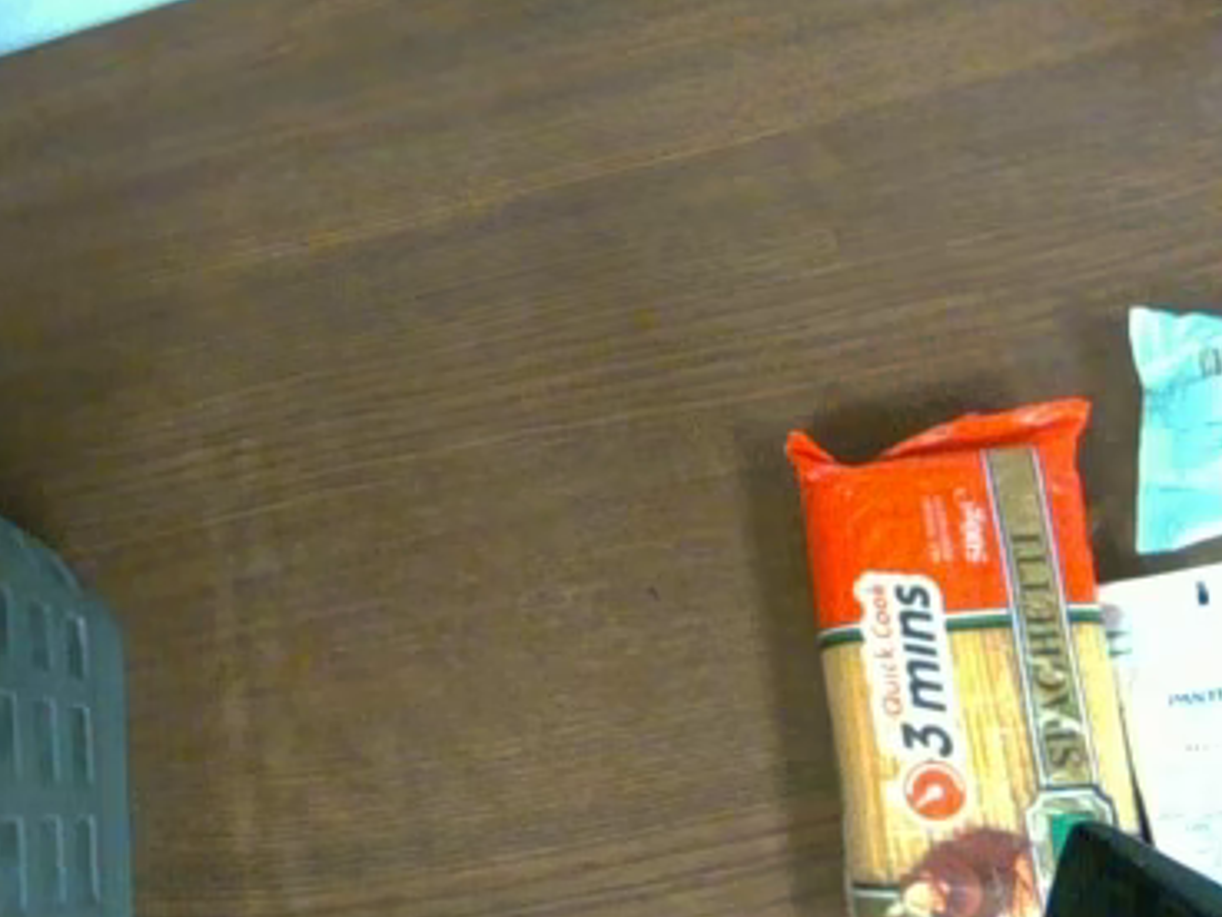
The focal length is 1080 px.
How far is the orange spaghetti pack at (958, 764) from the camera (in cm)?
30.6
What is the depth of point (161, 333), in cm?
45.0
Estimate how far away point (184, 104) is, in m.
0.478
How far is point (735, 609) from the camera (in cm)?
37.4
